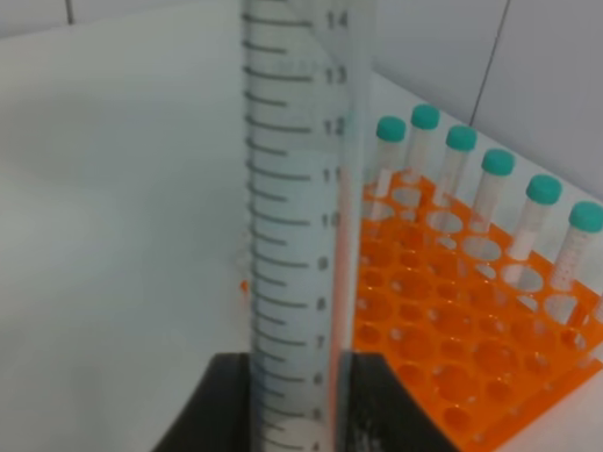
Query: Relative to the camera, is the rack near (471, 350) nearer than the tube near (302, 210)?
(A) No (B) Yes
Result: (A)
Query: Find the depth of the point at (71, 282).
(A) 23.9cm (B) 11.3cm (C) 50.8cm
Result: (C)
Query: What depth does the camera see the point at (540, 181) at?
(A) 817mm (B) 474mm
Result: (B)
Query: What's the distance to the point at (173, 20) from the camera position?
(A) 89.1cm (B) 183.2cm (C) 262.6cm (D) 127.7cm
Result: (A)
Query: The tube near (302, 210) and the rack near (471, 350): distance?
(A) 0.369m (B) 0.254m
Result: (A)
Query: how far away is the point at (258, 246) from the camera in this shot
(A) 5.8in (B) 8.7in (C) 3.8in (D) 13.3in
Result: (C)
